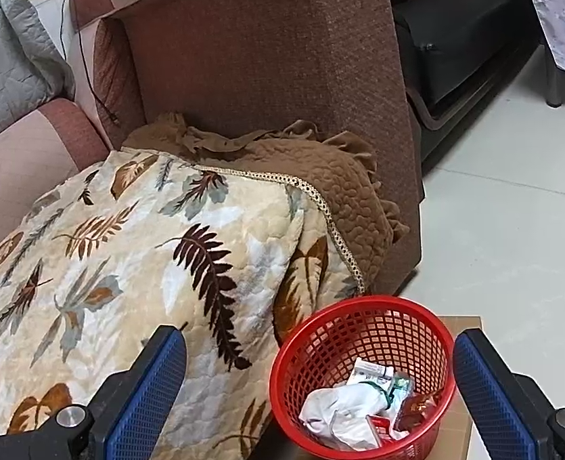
does the point at <263, 85> exceed 0.9 m in distance from the camera
(Y/N)
N
Is it the point at <17, 38> or the trash at pixel <350, 413> that's closer to the camera?
trash at pixel <350, 413>
Can you tell how far the point at <426, 374> is from the camera, in m?
0.498
Am I right that the point at <27, 133> is closer to the camera than the point at <189, 49>, or not? (Y/N)
N
Is it the point at <143, 101> or the point at <52, 228> that's closer to the camera?
point at <52, 228>
Could you work out the distance between the trash at pixel <350, 413> and the point at <189, 49>, in m?
0.730
